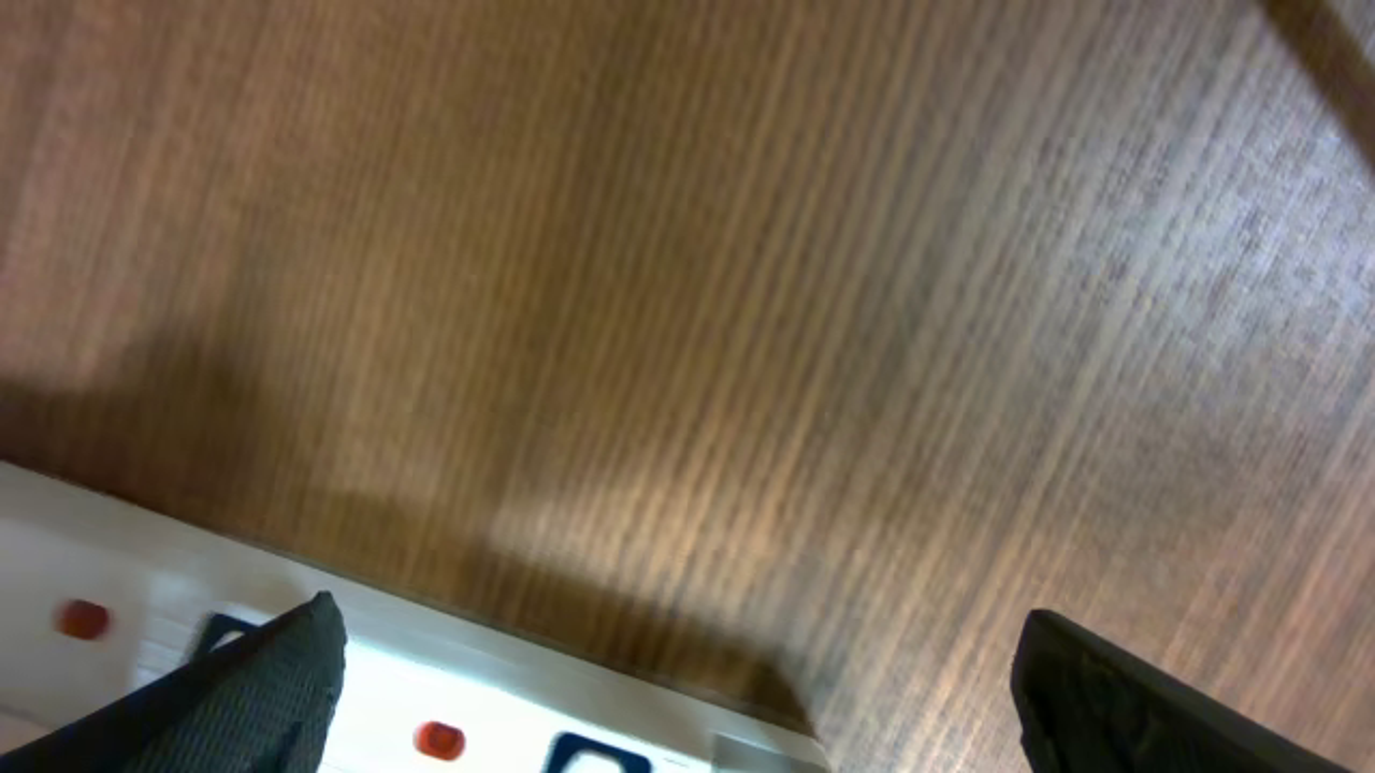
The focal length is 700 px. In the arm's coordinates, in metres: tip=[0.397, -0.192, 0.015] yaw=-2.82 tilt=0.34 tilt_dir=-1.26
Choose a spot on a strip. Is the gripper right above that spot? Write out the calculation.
Strip: at (499, 692)
Spot straight below the gripper: (680, 574)
Error right in the image ~ -0.027 m
Error up in the image ~ -0.011 m
Image right, in the arm's axes = (cos(yaw), sin(yaw)) = (cos(-2.82), sin(-2.82)) = (-0.949, -0.316)
Image up, in the arm's axes = (-sin(yaw), cos(yaw)) = (0.316, -0.949)
Move = error right * image right + error up * image up = -0.027 * (-0.949, -0.316) + (-0.011) * (0.316, -0.949) = (0.022, 0.019) m
Goal = tip + move = (0.397, -0.192) + (0.022, 0.019) = (0.419, -0.173) m
Distance to move = sqrt(0.022**2 + 0.019**2) = 0.029 m
Lined up (within 0.02 m)? 0.029 >= 0.02, so no
